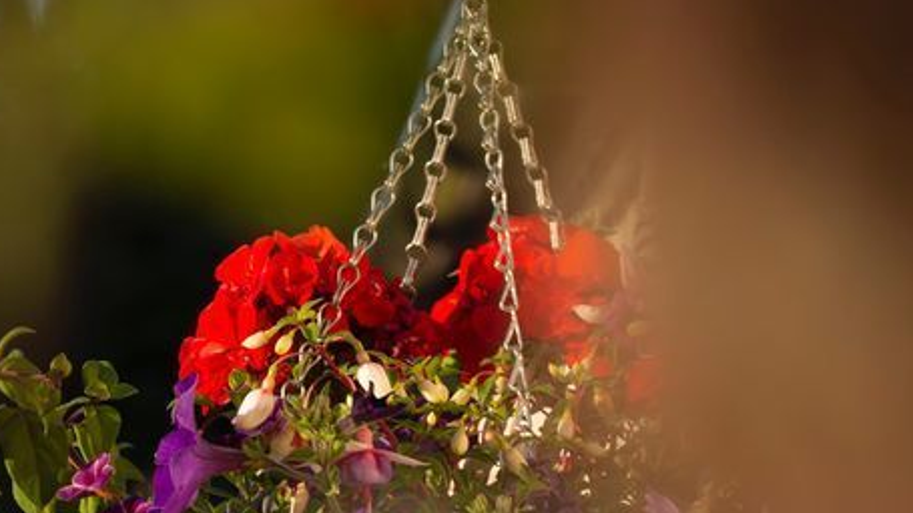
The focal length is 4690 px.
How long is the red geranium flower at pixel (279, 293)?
12 centimeters.
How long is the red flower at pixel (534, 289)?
11 centimeters.
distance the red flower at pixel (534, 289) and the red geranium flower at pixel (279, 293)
14 centimeters.
